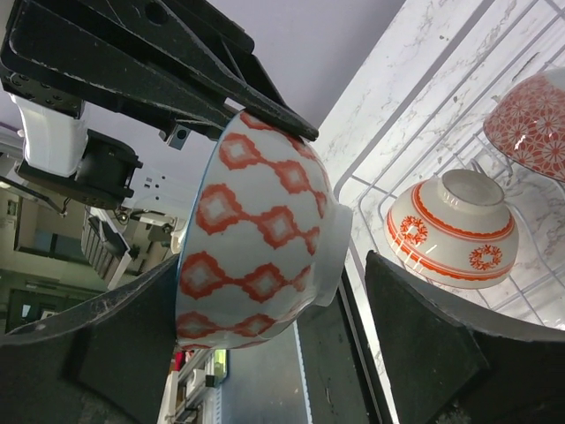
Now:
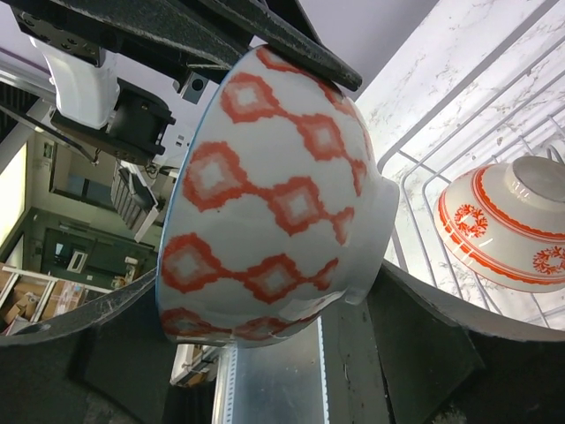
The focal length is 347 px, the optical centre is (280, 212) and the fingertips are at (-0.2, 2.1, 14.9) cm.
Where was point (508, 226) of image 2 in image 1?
[444, 231]
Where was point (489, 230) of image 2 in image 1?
[430, 237]
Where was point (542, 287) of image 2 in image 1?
[482, 283]
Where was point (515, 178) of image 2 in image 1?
[445, 190]
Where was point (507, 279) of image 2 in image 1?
[451, 279]
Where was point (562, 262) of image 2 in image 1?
[494, 258]
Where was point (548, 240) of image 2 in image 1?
[479, 240]
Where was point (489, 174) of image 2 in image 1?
[425, 188]
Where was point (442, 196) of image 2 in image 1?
[389, 211]
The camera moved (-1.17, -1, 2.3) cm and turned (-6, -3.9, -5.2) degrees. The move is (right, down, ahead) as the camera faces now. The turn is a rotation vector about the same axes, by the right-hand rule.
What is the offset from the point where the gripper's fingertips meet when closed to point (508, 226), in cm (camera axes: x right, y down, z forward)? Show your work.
In image 1: (444, 231)
Lens distortion: small
Without the rotation = (444, 231) rotated by (6, 3.9, 5.2) degrees = (473, 211)
Shift in x = 473 - 508 = -35 px
Pixels from centre = 473 - 280 = 193 px
Depth = (focal length × move right - pixels from centre × move ahead) / shift = (347 × (-1.17) - 193 × 2.3) / (-35) = (-405.99 - 443.9) / (-35) = -849.89 / (-35) = 24.3 cm
Right of the camera = (x - centre x) × depth / focal length = (508 - 280) × 24.3 / 347 = 16.0 cm
Down from the camera = (y - centre y) × depth / focal length = (226 - 212) × 24.3 / 347 = 1.0 cm
From the fingertips = (right, down, depth) - fingertips = (16.0, 1.0, 24.3) - (-0.2, 2.1, 14.9) = (16.2, -1.1, 9.4) cm
Is that point where the fingertips would close? no
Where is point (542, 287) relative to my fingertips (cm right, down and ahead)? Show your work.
In image 1: (482, 283)
Lens distortion: small
Without the rotation = (482, 283) rotated by (6, 3.9, 5.2) degrees = (505, 267)
Shift in x = 505 - 542 = -37 px
Pixels from centre = 505 - 280 = 225 px
Depth = (focal length × move right - pixels from centre × move ahead) / shift = (347 × (-1.17) - 225 × 2.3) / (-37) = (-405.99 - 517.5) / (-37) = -923.49 / (-37) = 25.0 cm
Right of the camera ≈ 19.1 cm
Down from the camera ≈ 5.5 cm
From the fingertips = (right, down, depth) - fingertips = (19.1, 5.5, 25.0) - (-0.2, 2.1, 14.9) = (19.3, 3.4, 10.1) cm
Is that point where the fingertips would close? no
